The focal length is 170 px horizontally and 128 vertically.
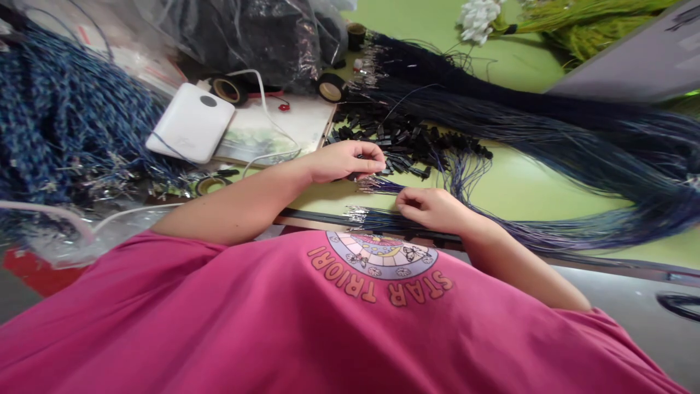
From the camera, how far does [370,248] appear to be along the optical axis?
19.1 cm

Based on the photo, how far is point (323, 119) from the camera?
0.32 m

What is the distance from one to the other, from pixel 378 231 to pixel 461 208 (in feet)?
0.45

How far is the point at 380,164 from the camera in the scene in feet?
0.77

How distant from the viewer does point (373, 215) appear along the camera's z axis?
11.82 inches

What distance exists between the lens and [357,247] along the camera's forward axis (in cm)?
18.9

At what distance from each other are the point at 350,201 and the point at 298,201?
0.09 meters

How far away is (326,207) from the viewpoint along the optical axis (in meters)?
0.30

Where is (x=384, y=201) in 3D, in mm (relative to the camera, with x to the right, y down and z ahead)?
(56, 9, 313)

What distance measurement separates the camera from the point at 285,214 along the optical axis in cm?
29.9

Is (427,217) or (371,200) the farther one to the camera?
(371,200)

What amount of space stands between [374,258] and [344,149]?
0.579 feet

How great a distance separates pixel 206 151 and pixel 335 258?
302 millimetres

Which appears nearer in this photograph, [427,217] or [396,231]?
[427,217]

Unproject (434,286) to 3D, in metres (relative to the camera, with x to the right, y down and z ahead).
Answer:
(0.075, 0.108, 0.159)

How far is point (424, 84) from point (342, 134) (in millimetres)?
224

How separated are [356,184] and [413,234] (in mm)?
156

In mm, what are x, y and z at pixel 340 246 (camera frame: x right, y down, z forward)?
(-14, 68, 184)

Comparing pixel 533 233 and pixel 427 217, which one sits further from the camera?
pixel 533 233

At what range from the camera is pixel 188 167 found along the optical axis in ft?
0.98

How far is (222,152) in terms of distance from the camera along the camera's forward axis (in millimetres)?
292
